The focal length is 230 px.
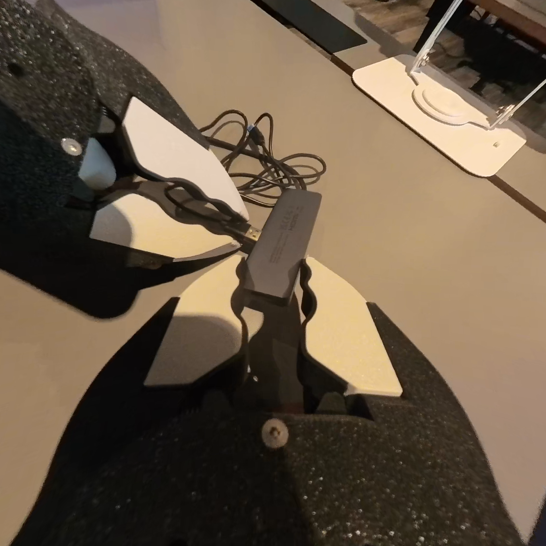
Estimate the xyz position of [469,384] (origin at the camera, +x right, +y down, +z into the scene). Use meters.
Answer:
(0.144, 0.081, 0.168)

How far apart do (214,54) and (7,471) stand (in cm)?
41.3

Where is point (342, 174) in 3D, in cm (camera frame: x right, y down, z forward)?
(7.1, -10.1, 23.6)

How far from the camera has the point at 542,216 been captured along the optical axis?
0.862ft

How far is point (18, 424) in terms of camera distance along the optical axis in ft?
0.391

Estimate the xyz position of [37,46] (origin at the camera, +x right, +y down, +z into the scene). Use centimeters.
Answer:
(-7.9, -7.6, 7.7)

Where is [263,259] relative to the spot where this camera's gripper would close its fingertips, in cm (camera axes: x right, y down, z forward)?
(-0.5, 0.2, 0.2)

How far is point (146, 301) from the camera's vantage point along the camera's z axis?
0.508ft

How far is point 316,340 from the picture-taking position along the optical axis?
0.243 feet

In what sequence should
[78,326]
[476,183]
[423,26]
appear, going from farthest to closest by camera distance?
[423,26], [476,183], [78,326]

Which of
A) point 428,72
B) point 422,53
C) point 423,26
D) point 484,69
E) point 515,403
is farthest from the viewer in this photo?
point 423,26

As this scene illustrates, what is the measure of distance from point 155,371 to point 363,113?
0.353 meters

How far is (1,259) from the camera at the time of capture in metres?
0.150

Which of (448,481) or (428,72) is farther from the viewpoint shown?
(428,72)

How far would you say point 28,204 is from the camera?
0.279ft

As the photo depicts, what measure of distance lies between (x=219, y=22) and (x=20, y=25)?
366 millimetres

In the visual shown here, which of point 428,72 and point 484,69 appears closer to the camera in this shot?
point 428,72

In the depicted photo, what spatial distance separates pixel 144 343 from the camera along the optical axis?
0.238ft

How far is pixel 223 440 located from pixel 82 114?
4.79 inches

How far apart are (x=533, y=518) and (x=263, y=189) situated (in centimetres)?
29.1

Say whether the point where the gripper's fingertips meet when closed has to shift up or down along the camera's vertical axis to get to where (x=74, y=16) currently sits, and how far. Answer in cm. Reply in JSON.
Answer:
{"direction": "up", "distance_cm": 29.2}

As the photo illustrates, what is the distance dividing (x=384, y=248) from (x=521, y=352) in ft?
0.442

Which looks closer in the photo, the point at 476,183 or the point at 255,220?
the point at 255,220

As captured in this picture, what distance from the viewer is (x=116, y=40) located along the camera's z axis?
0.867ft

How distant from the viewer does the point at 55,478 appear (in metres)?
0.045

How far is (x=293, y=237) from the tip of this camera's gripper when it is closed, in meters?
0.025

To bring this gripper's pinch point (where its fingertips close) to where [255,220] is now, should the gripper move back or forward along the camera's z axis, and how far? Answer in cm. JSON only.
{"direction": "forward", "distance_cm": 5.3}
